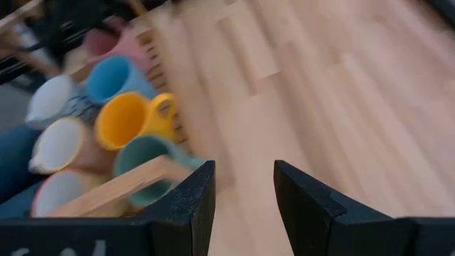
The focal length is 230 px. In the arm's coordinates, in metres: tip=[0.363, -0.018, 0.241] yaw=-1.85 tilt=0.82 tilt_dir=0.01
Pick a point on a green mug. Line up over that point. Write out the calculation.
Green mug: at (149, 146)
Going straight down, the gripper lands at: (284, 211)
Gap right in the image ~ -0.172 m
Gap up in the image ~ 0.083 m
Image right, in the arm's axes = (cos(yaw), sin(yaw)) = (cos(-1.85), sin(-1.85)) = (-0.276, -0.961)
Image up, in the arm's axes = (-sin(yaw), cos(yaw)) = (0.961, -0.276)
Move = gap right * image right + gap up * image up = -0.172 * (-0.276, -0.961) + 0.083 * (0.961, -0.276) = (0.127, 0.142) m
Target = tip + move = (0.363, -0.018) + (0.127, 0.142) = (0.490, 0.124) m
Length of the move = sqrt(0.127**2 + 0.142**2) = 0.191 m
Lined up already (within 0.02 m)? 0.191 >= 0.02, so no
